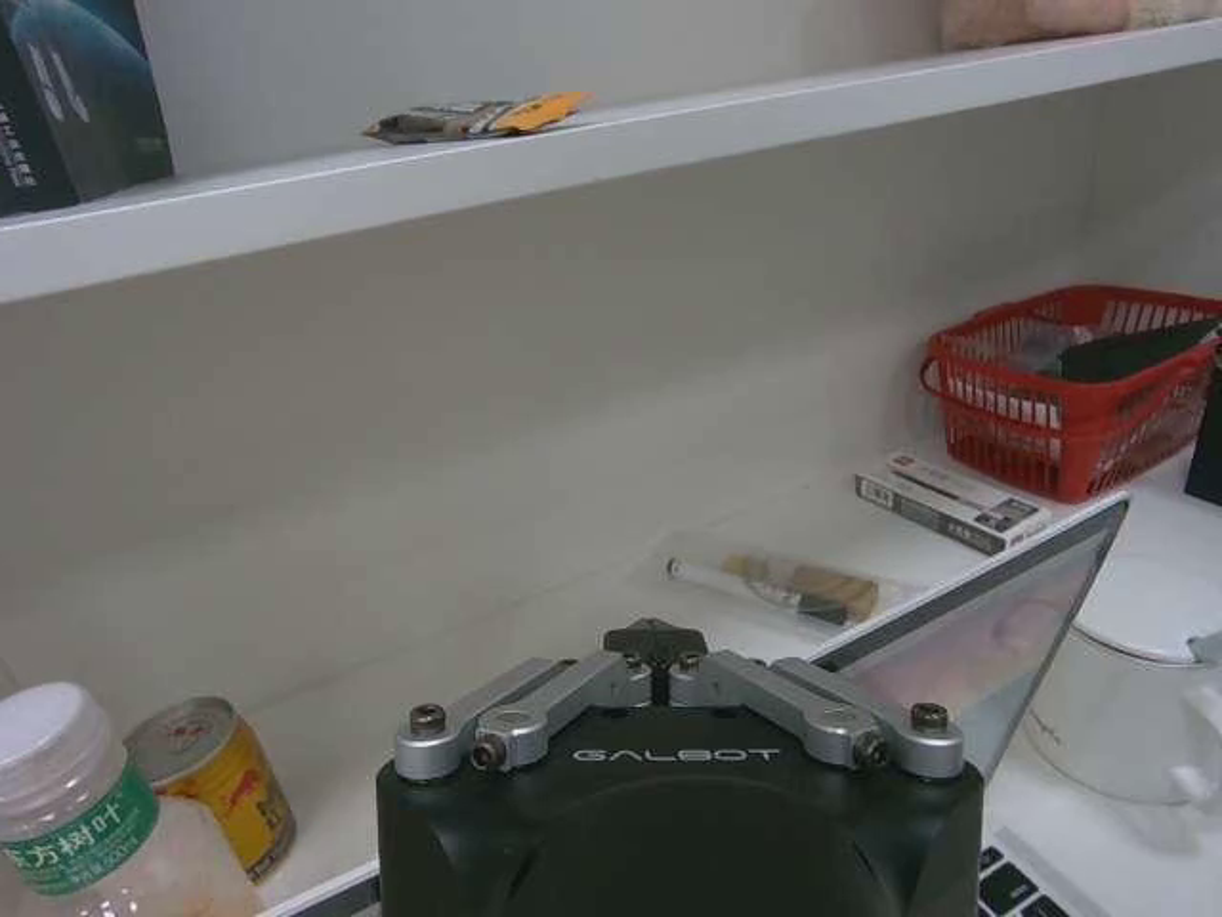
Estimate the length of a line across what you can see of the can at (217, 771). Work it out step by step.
Physical size ~ 10.2 cm
Edges: (158, 712), (289, 843)
Size in the image = sqrt((289 - 158)**2 + (843 - 712)**2) = 185 px
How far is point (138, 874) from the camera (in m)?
0.26
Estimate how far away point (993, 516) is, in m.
0.58
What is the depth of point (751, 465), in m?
0.66
